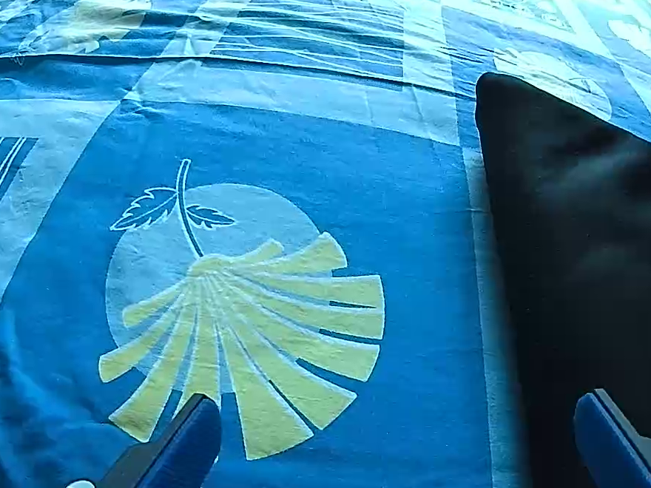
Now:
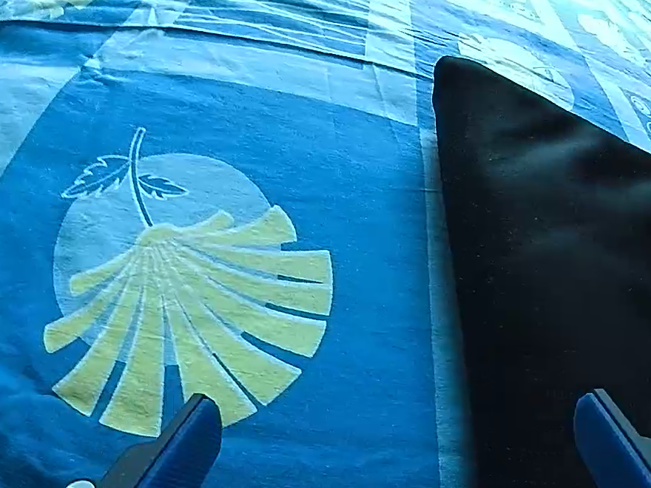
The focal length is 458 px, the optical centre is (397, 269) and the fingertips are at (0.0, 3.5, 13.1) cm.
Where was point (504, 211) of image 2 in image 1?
[552, 229]
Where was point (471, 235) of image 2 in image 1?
[520, 255]
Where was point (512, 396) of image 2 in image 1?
[563, 413]
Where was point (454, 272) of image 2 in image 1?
[506, 293]
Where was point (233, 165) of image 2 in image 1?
[279, 194]
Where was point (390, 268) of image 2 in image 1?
[440, 291]
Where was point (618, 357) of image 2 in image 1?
out of view
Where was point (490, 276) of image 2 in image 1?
[539, 296]
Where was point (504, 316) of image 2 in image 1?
[553, 335]
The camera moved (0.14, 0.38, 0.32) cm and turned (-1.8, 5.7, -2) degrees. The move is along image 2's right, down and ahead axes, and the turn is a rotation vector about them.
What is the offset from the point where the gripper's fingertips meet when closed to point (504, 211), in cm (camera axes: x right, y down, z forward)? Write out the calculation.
Same point in image 1: (552, 229)
Lens distortion: small
With the camera's turn undone = (552, 229) rotated by (1.8, -5.7, 2) degrees = (505, 220)
Shift in y = 220 - 211 = 9 px, too small to triangulate
Depth ≈ 22.4 cm
Right of the camera = (x - centre x) · depth / focal length = (504 - 397) · 22.4 / 458 = 5.2 cm
Down from the camera = (y - centre y) · depth / focal length = (211 - 269) · 22.4 / 458 = -2.8 cm
Offset = (right, down, depth) - fingertips = (5.2, -2.8, 22.4) - (0.0, 3.5, 13.1) = (5.2, -6.3, 9.3) cm
Between the fingers? no
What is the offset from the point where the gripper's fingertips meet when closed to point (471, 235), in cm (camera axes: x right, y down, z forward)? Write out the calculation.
Same point in image 1: (520, 255)
Lens distortion: small
With the camera's turn undone = (520, 255) rotated by (1.8, -5.7, 2) degrees = (473, 244)
Shift in y = 244 - 235 = 9 px, too small to triangulate
Depth ≈ 21.7 cm
Right of the camera = (x - centre x) · depth / focal length = (471 - 397) · 21.7 / 458 = 3.5 cm
Down from the camera = (y - centre y) · depth / focal length = (235 - 269) · 21.7 / 458 = -1.6 cm
Offset = (right, down, depth) - fingertips = (3.5, -1.6, 21.7) - (0.0, 3.5, 13.1) = (3.5, -5.1, 8.6) cm
Between the fingers? no
